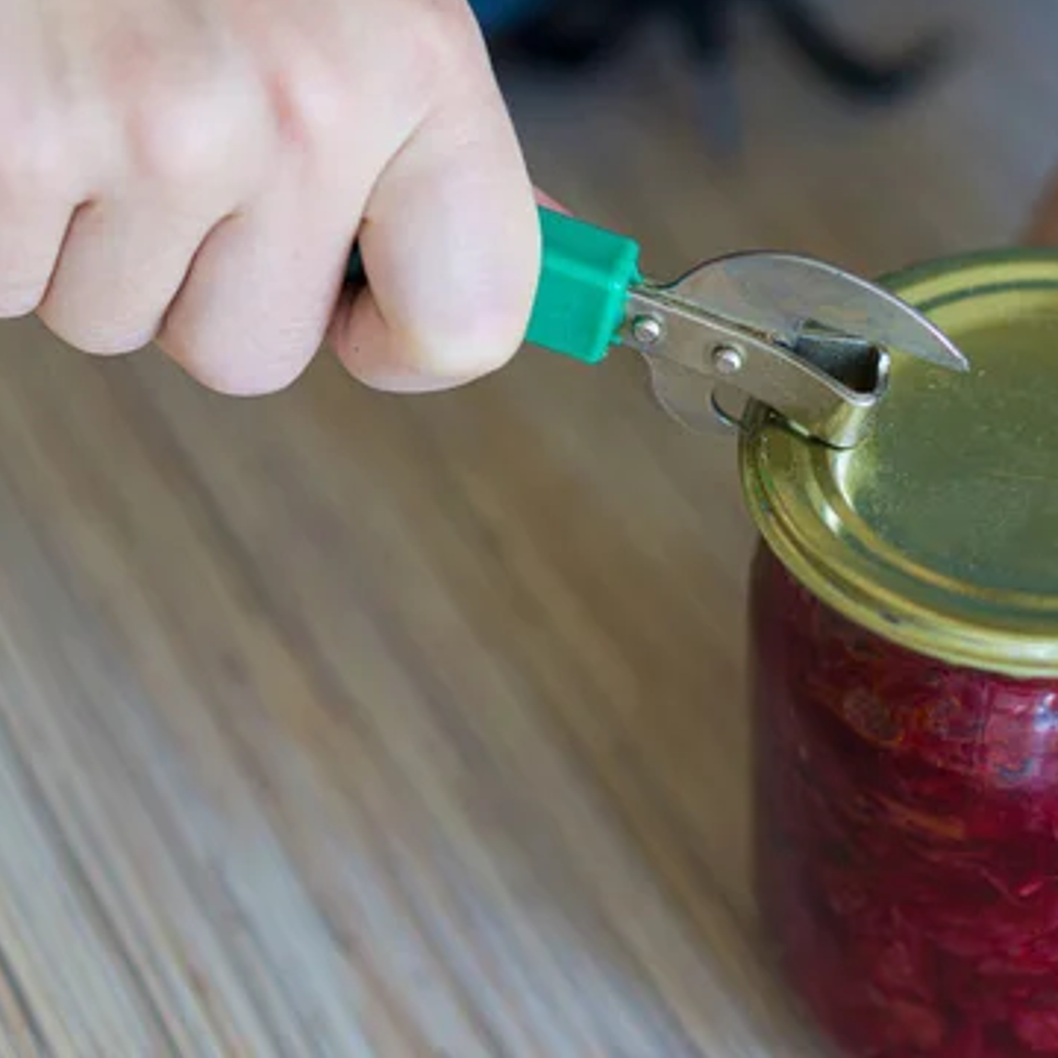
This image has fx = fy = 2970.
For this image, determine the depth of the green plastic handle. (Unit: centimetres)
41.1
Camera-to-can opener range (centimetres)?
41.3
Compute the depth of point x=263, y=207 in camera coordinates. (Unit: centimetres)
39.5
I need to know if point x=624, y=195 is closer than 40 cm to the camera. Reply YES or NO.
NO
